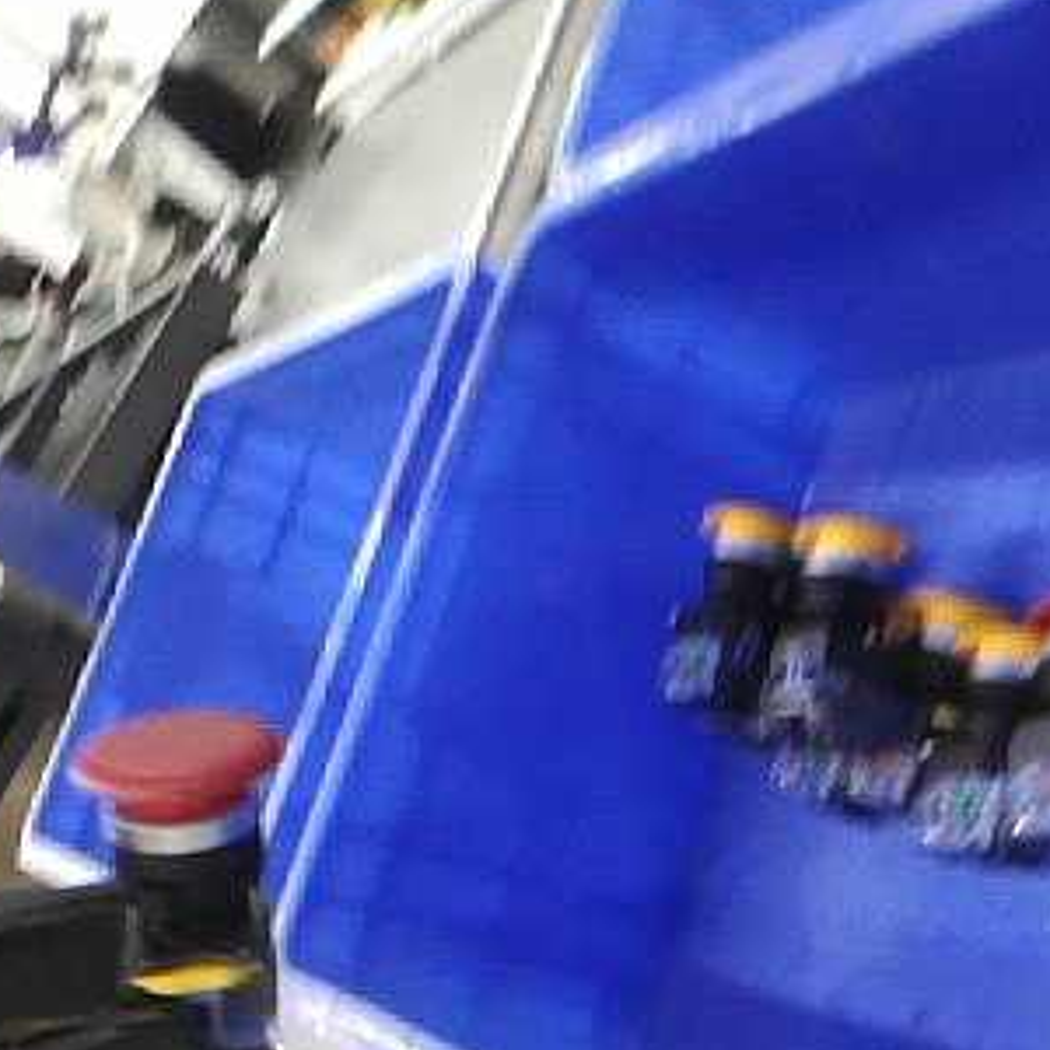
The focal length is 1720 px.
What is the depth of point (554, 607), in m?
0.671
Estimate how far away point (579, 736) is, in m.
0.677
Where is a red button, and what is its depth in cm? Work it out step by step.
Pixel: (169, 768)
Endpoints: (71, 768), (274, 768)
Apparent span = 274 - 71 = 203 px
Actual span ≈ 3.7 cm
Depth = focal length · actual span / apparent span = 1720 · 3.7 / 203 = 31.3 cm
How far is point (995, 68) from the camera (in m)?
0.465
